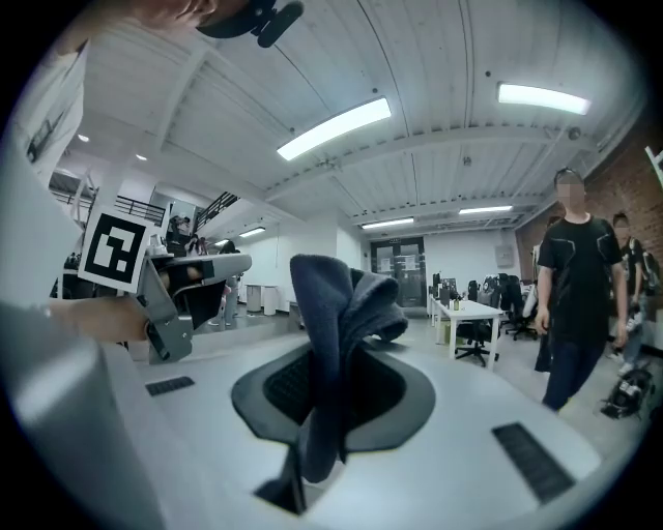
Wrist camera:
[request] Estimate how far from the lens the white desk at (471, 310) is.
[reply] About 4.8 feet
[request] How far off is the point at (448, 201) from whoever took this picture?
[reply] About 9.6 feet
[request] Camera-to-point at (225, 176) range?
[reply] About 6.9 feet
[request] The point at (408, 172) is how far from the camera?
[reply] About 7.3 feet
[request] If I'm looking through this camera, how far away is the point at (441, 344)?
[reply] About 7.3 feet
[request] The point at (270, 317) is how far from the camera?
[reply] About 10.9 feet
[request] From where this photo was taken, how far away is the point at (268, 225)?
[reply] About 14.9 feet
